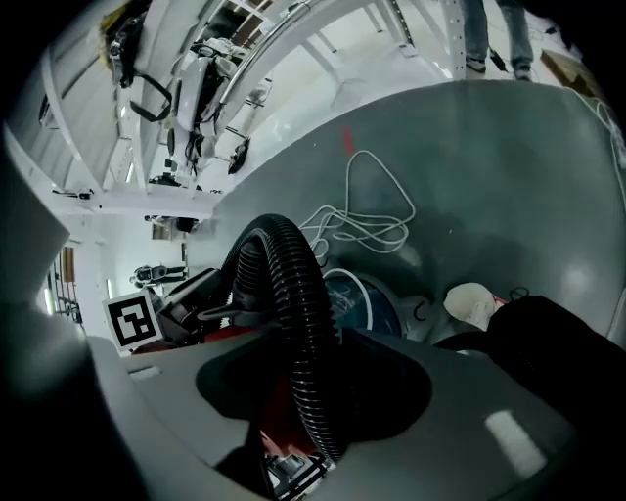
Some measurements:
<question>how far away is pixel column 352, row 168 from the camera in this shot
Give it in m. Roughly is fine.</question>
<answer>Approximately 0.46 metres.</answer>
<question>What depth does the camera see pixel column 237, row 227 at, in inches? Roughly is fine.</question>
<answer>Approximately 40 inches.</answer>
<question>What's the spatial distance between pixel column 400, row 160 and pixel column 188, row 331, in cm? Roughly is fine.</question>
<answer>Approximately 63 centimetres.</answer>
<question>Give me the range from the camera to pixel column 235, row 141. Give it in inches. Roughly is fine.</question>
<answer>Approximately 66 inches.</answer>
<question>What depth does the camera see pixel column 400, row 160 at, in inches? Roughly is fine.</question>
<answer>Approximately 14 inches.</answer>
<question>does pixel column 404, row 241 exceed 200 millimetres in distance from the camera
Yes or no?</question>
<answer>Yes.</answer>
